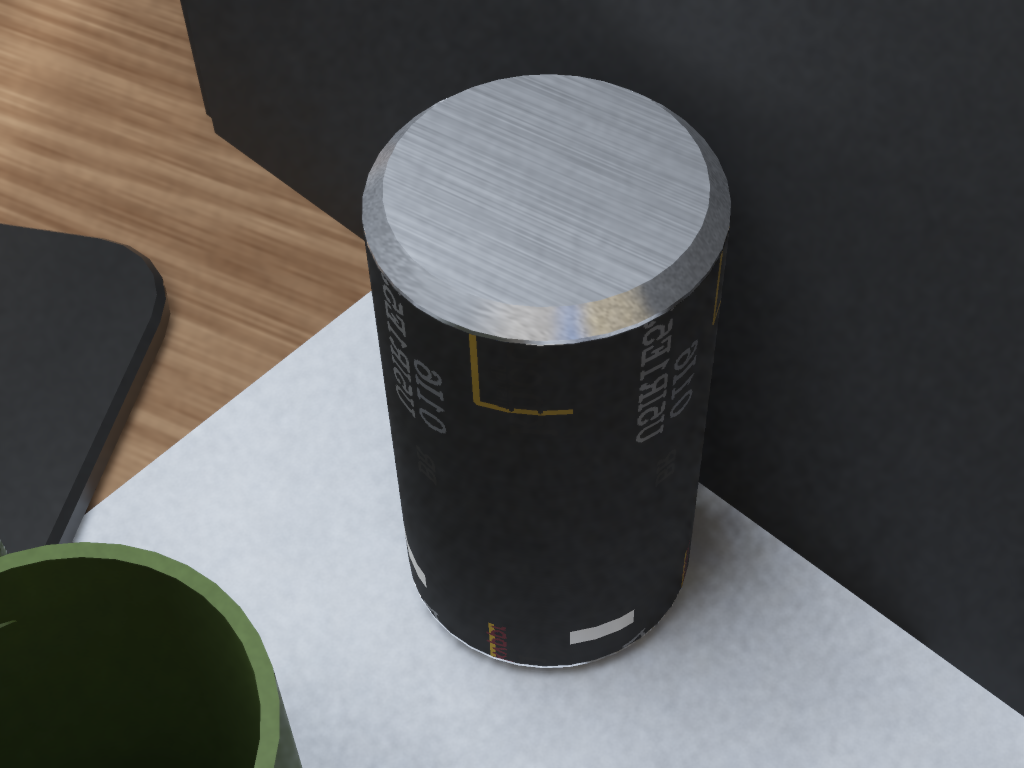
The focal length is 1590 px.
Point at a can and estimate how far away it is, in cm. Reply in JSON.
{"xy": [547, 357], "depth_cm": 26.8}
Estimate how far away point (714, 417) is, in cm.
36.6
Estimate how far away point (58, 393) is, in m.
0.398
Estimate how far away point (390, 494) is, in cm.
38.9
